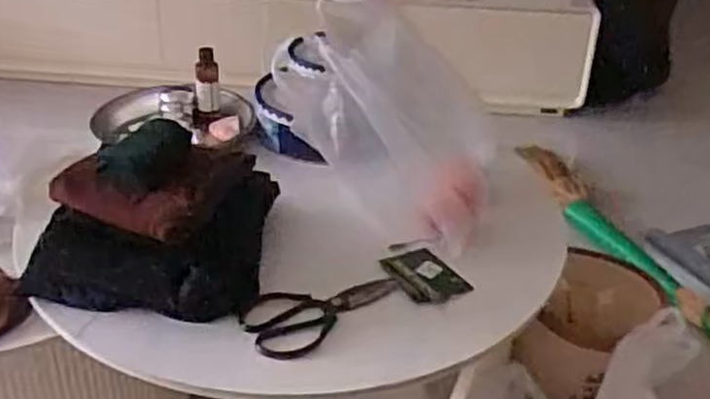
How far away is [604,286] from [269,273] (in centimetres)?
56.4

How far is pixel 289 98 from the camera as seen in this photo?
1199mm

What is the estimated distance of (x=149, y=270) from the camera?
88.9 centimetres

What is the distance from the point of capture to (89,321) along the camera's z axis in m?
0.923

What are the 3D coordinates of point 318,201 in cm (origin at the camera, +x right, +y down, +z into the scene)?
(-6.0, 0.3, 121.8)

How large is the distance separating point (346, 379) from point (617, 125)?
1913mm

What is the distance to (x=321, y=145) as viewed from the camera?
3.969ft

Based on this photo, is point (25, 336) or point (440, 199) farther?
point (440, 199)

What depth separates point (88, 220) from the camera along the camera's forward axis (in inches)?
34.39

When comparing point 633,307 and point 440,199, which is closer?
point 440,199

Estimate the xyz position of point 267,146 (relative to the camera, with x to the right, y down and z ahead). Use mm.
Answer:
(-150, -91, 1298)

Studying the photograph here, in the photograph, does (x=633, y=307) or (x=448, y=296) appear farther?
(x=633, y=307)

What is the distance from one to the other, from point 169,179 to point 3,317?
0.345m

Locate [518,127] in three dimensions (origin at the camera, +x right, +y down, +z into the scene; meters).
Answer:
(0.526, -0.237, 2.521)

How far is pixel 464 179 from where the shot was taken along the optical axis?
1.118m

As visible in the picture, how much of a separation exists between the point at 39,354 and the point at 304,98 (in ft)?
1.704

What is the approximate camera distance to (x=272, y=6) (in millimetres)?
2266

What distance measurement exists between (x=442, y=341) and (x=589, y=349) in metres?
0.430

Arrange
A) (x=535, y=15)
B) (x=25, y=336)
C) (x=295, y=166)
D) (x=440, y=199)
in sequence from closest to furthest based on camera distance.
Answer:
(x=25, y=336) < (x=440, y=199) < (x=295, y=166) < (x=535, y=15)

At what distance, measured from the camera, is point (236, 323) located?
907mm

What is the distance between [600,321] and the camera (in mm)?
1302

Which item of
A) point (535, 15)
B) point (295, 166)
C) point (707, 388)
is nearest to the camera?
point (295, 166)

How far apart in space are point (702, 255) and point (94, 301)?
54.11 inches
